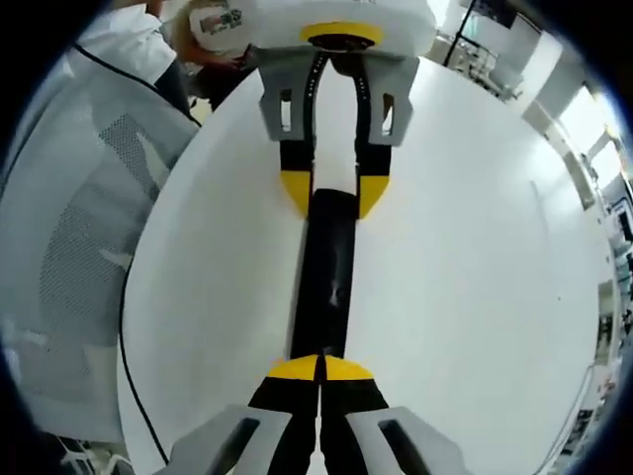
Query: Along the viewing direction, how far away is the spot seen at (327, 277)?
Result: 14.4 centimeters
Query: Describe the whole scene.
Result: A wide-angle view shows two grippers with yellow-and-black fingertips at opposite ends of a black cylindrical object above a white table. A grey mesh-like material and a dark cable are on the left, and a person is partly visible at the upper left. The background on the right looks like a bright indoor room with windows and cluttered surfaces.
Query: At what distance from the camera does the spot at (473, 382) appear?
Result: 13.5 centimeters
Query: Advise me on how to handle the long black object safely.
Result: Keep a steady, gentle grip on it and let go with one gripper only once the other holds it securely.
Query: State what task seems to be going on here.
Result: Two robot grippers seem to be handling or passing a dark cylindrical object between them over a white table.
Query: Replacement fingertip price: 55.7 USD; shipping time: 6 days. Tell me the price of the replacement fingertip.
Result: The replacement fingertip costs 55.7 USD.
Query: Depth reading at the spot at (279, 323)?
Result: 15.1 centimeters
